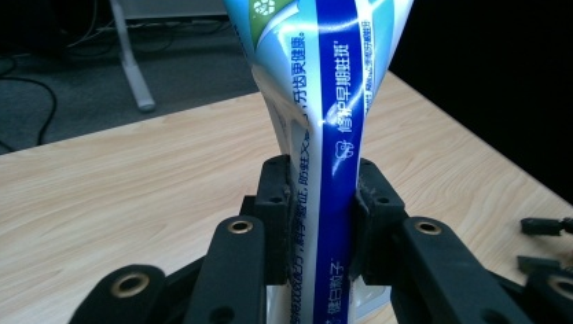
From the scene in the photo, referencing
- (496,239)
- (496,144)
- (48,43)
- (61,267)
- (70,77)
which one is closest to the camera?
(61,267)

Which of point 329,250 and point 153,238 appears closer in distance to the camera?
point 329,250

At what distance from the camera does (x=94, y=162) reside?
0.358 meters

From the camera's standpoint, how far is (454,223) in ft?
1.279

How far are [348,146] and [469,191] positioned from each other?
1.438ft

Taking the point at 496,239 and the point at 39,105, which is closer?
the point at 496,239

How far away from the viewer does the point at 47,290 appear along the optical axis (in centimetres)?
26.3

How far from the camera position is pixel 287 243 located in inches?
3.12

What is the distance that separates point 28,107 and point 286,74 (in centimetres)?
154.4

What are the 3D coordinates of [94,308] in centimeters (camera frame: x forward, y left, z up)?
(5.1, 3.3, -2.5)

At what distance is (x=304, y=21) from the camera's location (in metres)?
0.074

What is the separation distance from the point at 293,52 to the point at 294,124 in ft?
0.061

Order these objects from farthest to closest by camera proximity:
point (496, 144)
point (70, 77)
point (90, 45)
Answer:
point (90, 45) > point (70, 77) > point (496, 144)

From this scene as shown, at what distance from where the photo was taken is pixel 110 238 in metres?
0.302

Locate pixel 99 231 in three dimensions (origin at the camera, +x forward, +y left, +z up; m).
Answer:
(0.305, 0.193, -0.072)

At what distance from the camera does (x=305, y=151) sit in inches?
3.14

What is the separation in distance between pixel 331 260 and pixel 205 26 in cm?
205.8

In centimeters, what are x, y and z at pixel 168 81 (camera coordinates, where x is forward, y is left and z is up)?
(144.3, 57.4, 39.1)

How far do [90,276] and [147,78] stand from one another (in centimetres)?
135.1

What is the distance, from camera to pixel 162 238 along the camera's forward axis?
0.312m

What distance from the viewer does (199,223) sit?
0.330 m

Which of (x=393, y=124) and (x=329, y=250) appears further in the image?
(x=393, y=124)

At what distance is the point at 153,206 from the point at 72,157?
126 millimetres
